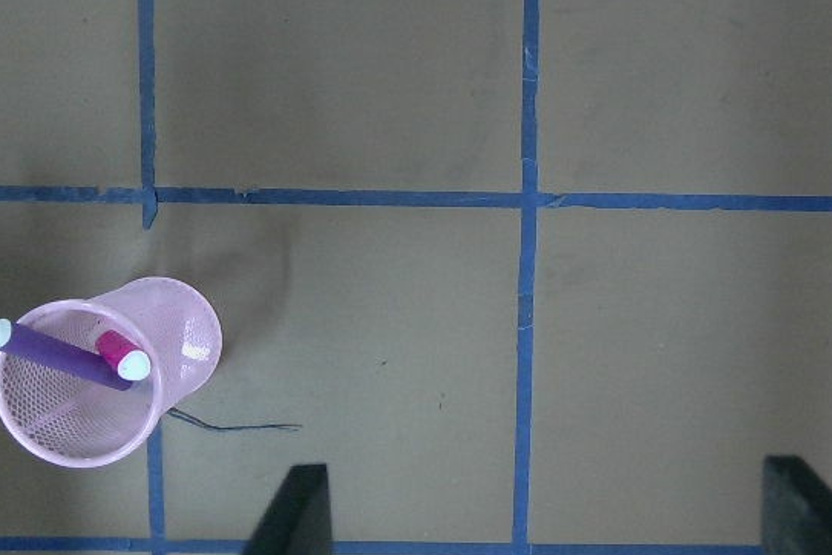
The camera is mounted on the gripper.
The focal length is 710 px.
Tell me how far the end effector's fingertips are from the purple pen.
29.4 cm
